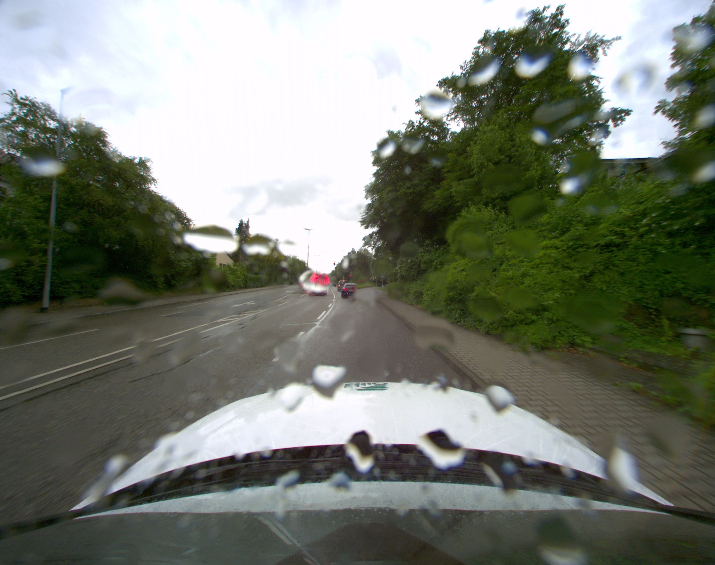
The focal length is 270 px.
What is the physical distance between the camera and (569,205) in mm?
9470

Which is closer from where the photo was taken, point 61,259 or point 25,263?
point 25,263

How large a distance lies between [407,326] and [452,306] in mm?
1821

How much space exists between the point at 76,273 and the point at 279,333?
42.6 ft

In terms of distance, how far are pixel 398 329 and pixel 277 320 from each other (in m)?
5.09

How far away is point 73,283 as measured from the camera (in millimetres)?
13458

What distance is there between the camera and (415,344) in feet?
21.8

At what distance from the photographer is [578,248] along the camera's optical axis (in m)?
7.33

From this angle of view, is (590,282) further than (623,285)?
Yes

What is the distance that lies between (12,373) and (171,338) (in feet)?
9.65

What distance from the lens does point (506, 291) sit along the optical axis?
703 centimetres

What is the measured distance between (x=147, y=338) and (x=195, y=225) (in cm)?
1919

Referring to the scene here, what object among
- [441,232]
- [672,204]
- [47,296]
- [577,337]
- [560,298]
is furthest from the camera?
[441,232]

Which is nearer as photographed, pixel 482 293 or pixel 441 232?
pixel 482 293

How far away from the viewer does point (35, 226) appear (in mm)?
11628

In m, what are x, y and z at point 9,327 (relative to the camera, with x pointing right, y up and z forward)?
(-12.07, -1.58, 9.15)

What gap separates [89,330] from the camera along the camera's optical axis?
8.76 metres

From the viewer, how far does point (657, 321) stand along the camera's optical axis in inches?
236

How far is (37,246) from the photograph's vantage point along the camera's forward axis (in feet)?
37.0

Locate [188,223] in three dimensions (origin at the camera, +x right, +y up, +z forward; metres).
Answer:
(-14.98, 4.84, 23.00)

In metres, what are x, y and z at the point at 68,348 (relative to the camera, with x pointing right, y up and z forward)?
(-7.16, -1.62, 6.51)

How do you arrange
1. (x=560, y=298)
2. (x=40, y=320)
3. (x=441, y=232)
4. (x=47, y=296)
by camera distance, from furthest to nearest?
(x=441, y=232), (x=47, y=296), (x=40, y=320), (x=560, y=298)

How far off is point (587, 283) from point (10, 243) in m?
20.3
